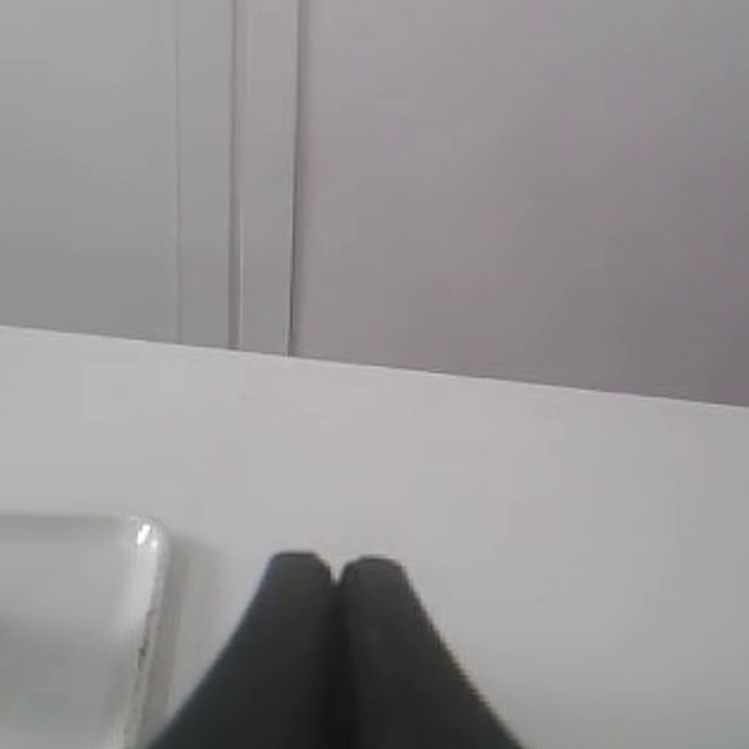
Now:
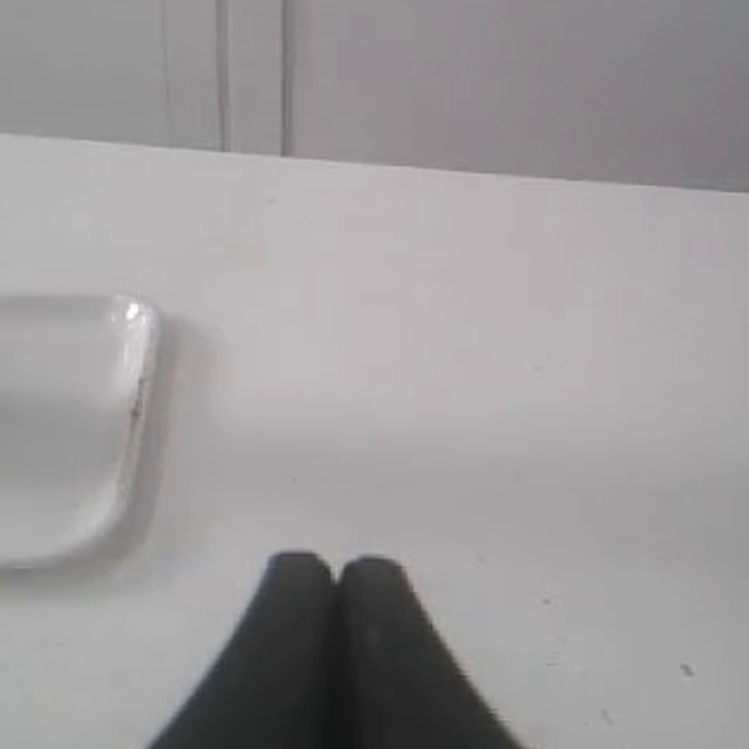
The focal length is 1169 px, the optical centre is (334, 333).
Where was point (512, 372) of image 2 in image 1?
[511, 606]
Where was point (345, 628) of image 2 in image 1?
on the gripper
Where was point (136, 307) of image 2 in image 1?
[146, 531]
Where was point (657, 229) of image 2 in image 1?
[652, 447]
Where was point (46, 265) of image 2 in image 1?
[60, 477]
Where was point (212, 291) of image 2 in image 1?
[220, 509]
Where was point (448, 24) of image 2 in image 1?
[451, 212]
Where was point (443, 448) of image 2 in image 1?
hidden
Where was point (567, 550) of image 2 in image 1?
out of view
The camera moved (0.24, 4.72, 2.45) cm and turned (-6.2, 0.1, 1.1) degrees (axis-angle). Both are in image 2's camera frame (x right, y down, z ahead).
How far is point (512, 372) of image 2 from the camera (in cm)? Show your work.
Match in image 1: (511, 606)
Lens distortion: small
Without the rotation = (511, 606) rotated by (6.2, -0.1, -1.1) degrees = (510, 472)
Disparity in y = 472 - 372 = 100 px
Pixels from centre = 472 - 333 = 139 px
Depth = (focal length · move down - pixels from centre · move ahead) / disparity = (1169 · 4.72 - 139 · 2.45) / 100 = (5517.68 - 340.55) / 100 = 5177.13 / 100 = 51.8 cm
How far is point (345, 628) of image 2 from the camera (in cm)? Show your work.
Match in image 1: it moves with the camera, so can't triangulate
Estimated depth ≈ 9.8 cm
